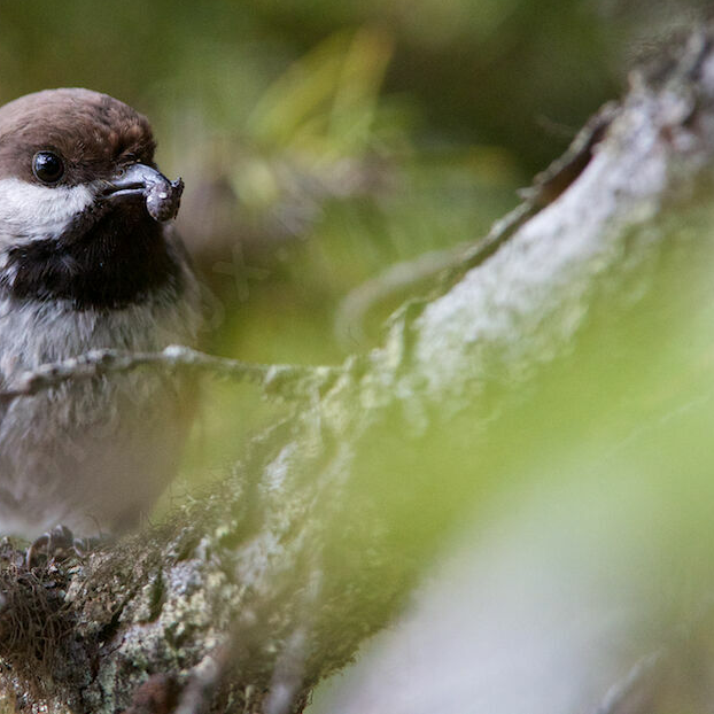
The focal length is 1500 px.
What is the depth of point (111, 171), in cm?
24.7
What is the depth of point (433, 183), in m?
0.276
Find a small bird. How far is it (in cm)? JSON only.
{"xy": [26, 303], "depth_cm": 25.1}
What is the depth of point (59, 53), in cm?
29.8
